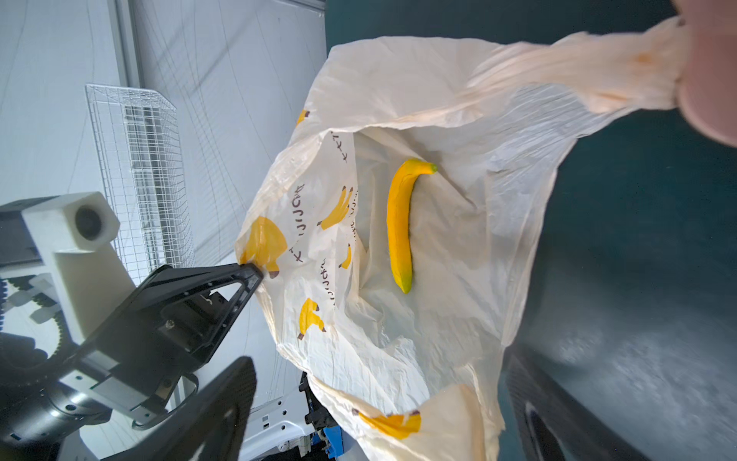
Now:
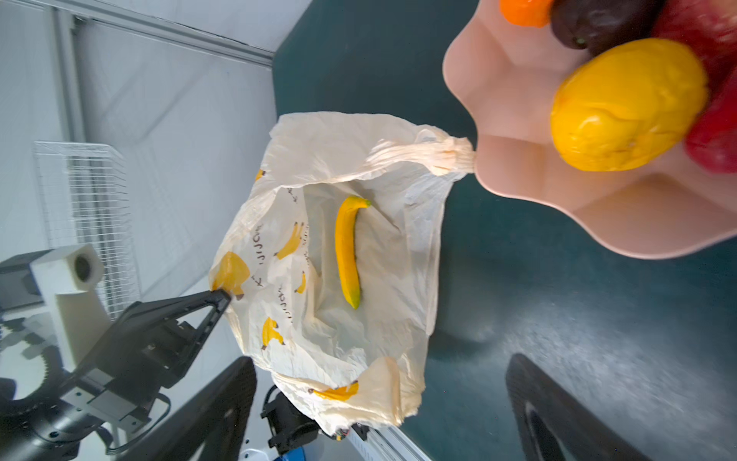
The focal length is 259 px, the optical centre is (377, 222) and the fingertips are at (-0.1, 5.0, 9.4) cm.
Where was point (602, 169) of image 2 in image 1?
out of view
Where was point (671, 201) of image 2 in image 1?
out of view
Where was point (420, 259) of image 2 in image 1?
[504, 247]
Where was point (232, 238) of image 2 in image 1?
[264, 199]
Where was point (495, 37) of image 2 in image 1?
out of view
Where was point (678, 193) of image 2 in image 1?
out of view
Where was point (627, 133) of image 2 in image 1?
out of view
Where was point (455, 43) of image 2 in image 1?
out of view
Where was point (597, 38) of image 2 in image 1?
out of view
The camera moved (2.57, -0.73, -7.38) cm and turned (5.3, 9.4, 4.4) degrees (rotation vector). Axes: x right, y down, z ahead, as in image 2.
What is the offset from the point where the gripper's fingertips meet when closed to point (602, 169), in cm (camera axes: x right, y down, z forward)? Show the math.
Same point in image 1: out of view, so can't triangulate
Estimated depth ≈ 15.3 cm
Right of the camera ≈ 13.3 cm
Down from the camera ≈ -2.9 cm
From the fingertips = (right, down, depth) - fingertips = (13.3, -2.9, 15.3) - (-0.1, 5.0, 9.4) = (13.4, -7.9, 5.9) cm
Between the fingers? no
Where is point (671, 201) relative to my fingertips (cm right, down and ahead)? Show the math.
Same point in image 1: out of view, so can't triangulate
Estimated depth ≈ 14.3 cm
Right of the camera = (x - centre x) × depth / focal length = (671 - 377) × 14.3 / 259 = 16.2 cm
Down from the camera = (y - centre y) × depth / focal length = (201 - 222) × 14.3 / 259 = -1.2 cm
From the fingertips = (right, down, depth) - fingertips = (16.2, -1.2, 14.3) - (-0.1, 5.0, 9.4) = (16.3, -6.2, 4.9) cm
Between the fingers? no
